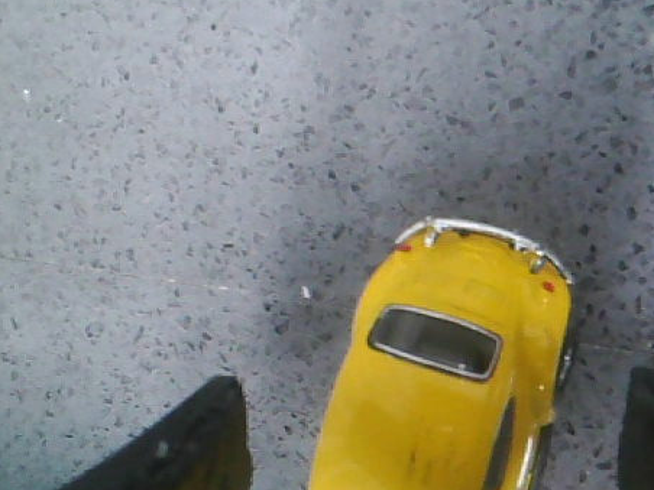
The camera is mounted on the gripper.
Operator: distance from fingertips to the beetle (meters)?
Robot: The straight-line distance between the gripper tips and the beetle is 0.010 metres.
